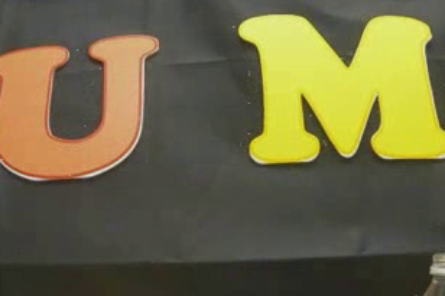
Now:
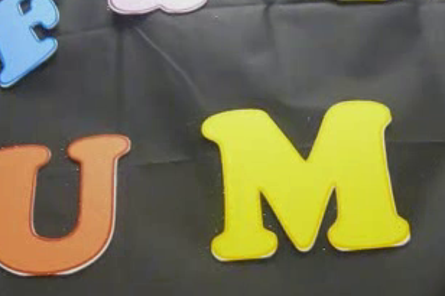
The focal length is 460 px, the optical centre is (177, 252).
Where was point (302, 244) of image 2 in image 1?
[345, 150]
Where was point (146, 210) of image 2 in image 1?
[177, 110]
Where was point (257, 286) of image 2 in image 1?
[297, 192]
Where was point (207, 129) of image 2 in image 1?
[244, 30]
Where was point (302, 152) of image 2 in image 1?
[344, 58]
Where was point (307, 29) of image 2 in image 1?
out of view
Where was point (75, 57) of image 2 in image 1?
out of view
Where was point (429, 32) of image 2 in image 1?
out of view
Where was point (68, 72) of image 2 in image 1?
out of view
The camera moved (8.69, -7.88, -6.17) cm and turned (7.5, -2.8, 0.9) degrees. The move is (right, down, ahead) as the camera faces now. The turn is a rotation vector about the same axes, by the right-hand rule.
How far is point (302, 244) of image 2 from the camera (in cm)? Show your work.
Same point in image 1: (345, 150)
Lens distortion: too large to triangulate
Depth: about 73.2 cm
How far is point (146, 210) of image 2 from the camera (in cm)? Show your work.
Same point in image 1: (177, 110)
Lens distortion: too large to triangulate
Depth: about 79.5 cm
